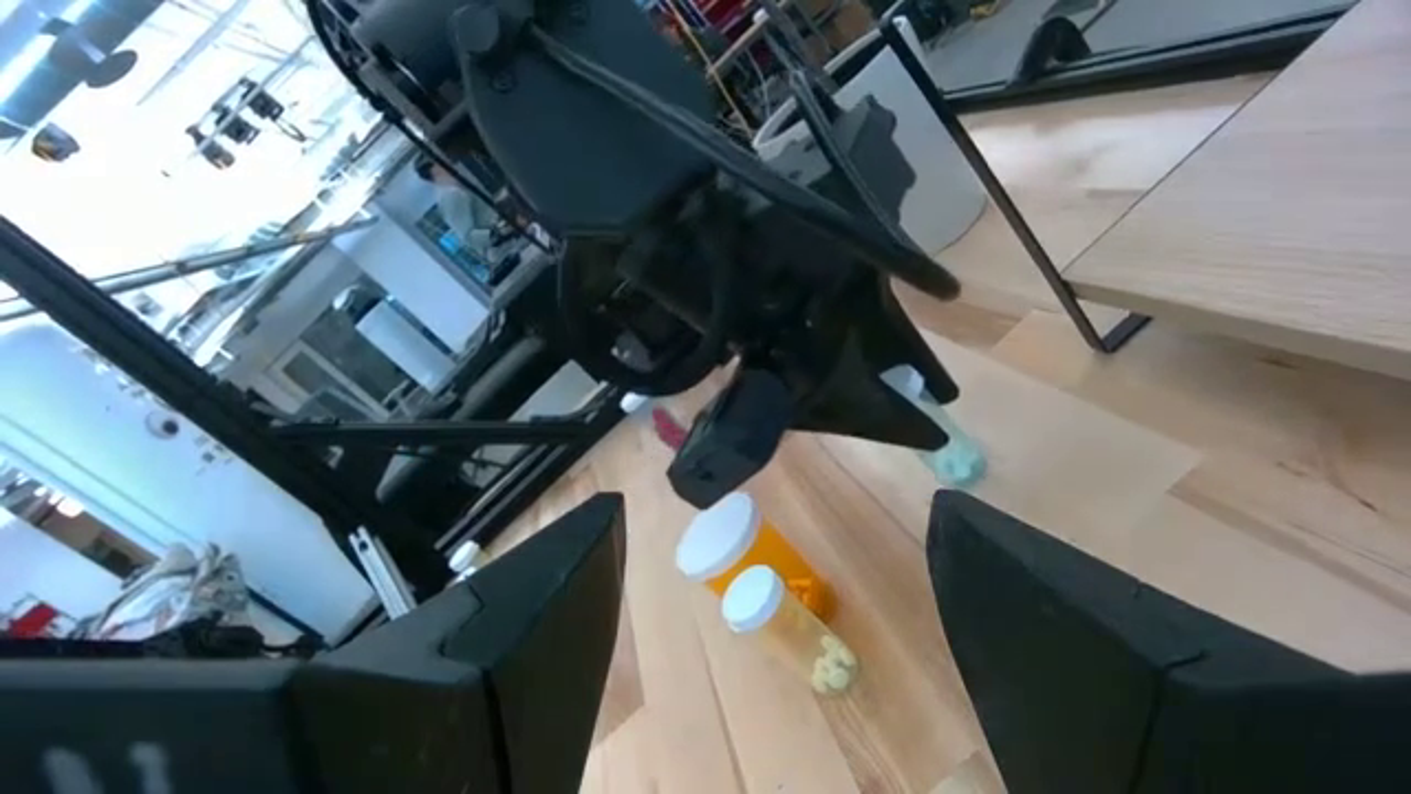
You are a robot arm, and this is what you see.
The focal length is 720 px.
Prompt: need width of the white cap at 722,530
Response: Approximately 43 millimetres.

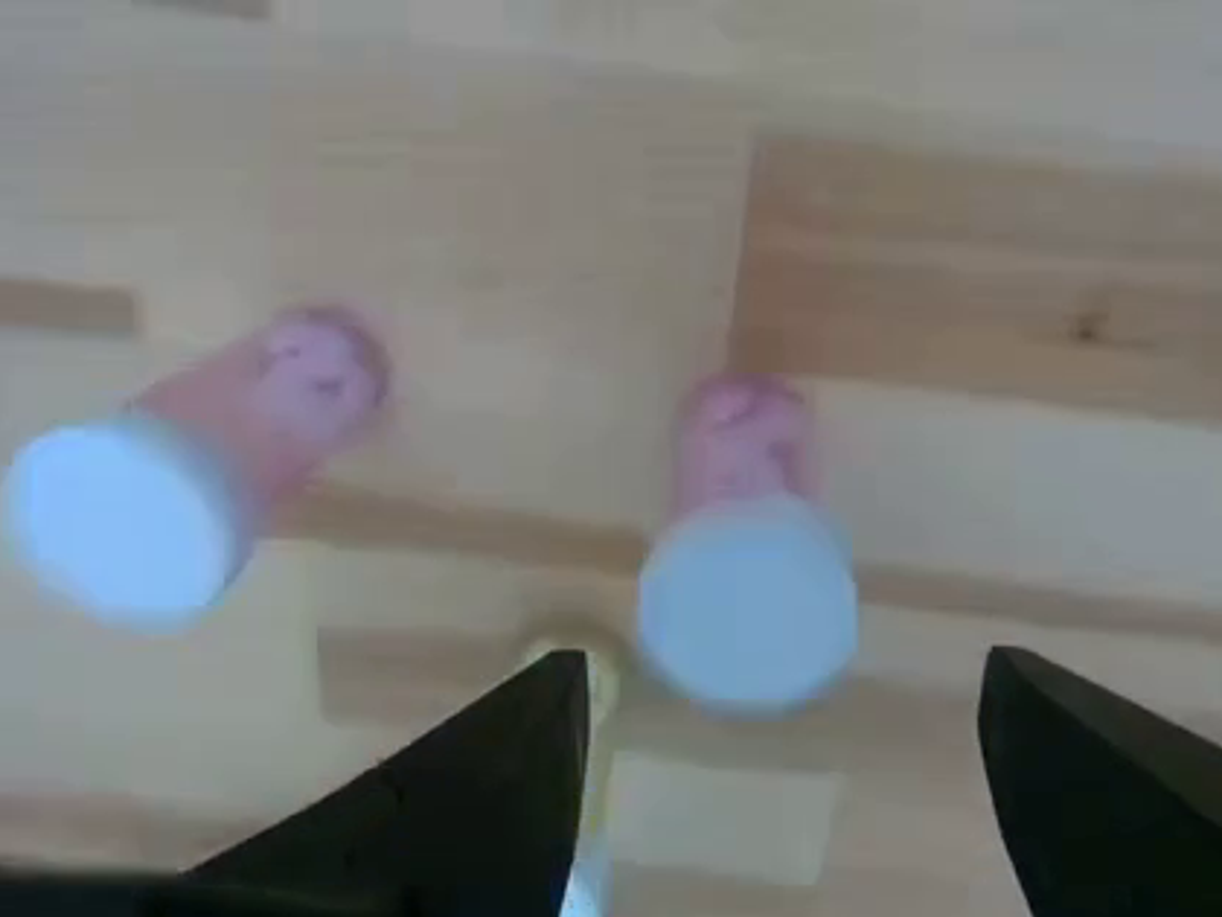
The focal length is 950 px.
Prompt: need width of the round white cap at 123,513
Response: Approximately 25 millimetres.

